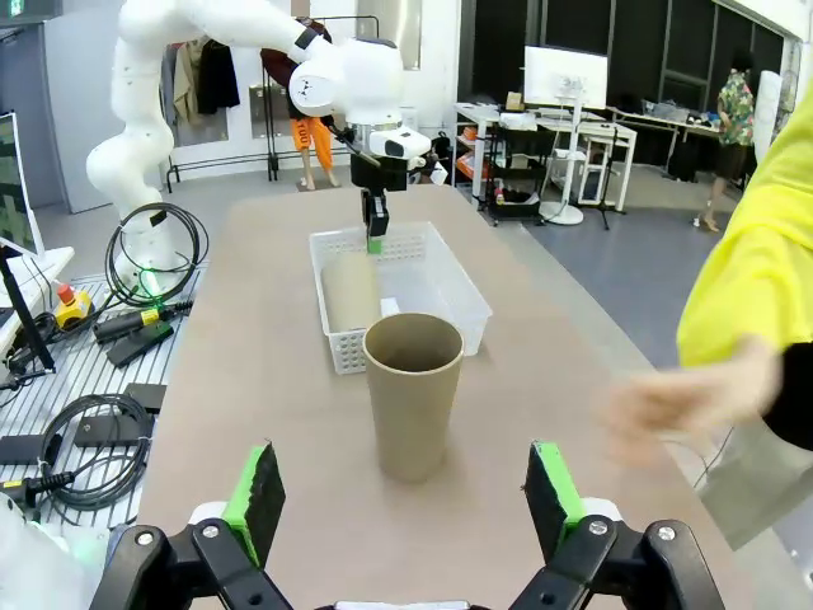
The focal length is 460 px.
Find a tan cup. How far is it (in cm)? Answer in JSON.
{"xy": [413, 350], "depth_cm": 43.3}
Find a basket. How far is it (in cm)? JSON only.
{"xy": [422, 278], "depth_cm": 79.0}
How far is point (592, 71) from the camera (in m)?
2.749
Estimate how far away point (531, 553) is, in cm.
38.8
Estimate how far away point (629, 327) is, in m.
2.135
